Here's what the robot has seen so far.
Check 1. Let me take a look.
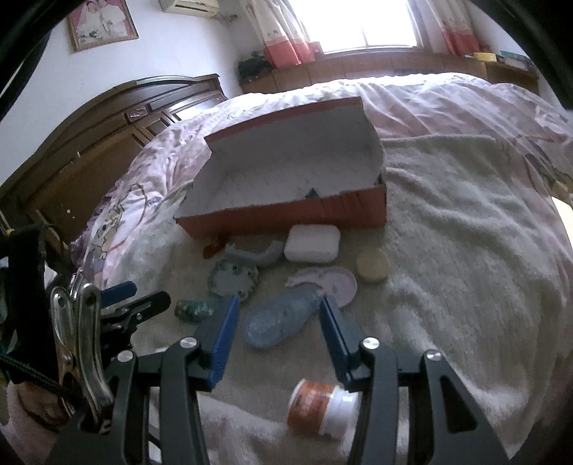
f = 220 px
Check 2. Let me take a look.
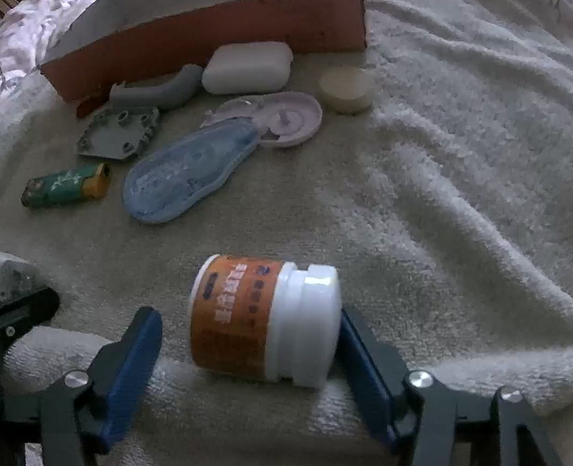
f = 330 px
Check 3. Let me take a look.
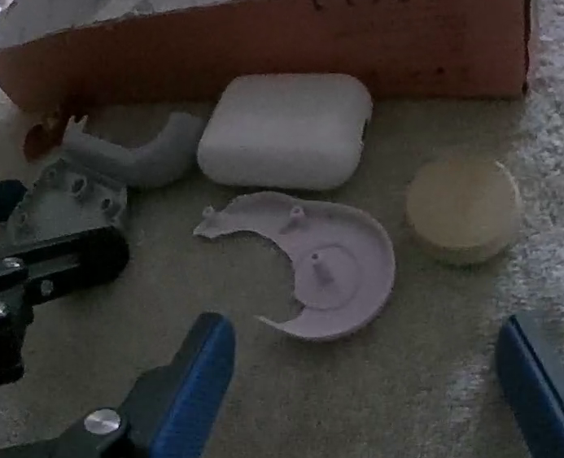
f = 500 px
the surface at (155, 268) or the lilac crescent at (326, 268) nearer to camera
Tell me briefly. Going with the lilac crescent at (326, 268).
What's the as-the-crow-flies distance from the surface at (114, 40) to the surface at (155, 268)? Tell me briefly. About 9.1 centimetres apart.
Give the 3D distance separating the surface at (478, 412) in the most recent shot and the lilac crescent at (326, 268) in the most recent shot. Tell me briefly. Straight line: 5.8 centimetres.
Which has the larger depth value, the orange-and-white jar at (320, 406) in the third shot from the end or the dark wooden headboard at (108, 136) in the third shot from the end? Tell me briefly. The more distant is the dark wooden headboard.
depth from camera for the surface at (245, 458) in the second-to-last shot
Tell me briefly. 9.3 centimetres or so.
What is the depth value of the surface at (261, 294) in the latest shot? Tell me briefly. 14.8 centimetres.
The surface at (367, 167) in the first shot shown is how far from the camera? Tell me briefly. It's roughly 27.5 centimetres from the lens.
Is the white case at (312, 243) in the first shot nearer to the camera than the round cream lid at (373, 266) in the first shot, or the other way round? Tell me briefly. Pretty sure it's the round cream lid.
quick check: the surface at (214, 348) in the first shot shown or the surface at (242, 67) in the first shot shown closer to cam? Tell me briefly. The surface at (214, 348) in the first shot shown, by the look of it.
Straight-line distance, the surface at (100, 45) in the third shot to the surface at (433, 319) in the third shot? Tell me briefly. About 16.5 centimetres.
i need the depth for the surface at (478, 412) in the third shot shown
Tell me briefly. About 11.0 centimetres from the camera.
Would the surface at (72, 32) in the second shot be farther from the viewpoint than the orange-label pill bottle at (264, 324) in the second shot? Yep
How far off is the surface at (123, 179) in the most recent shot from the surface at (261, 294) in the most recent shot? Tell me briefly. Looks like 7.4 centimetres.
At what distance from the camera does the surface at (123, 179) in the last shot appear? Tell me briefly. Depth: 18.2 centimetres.
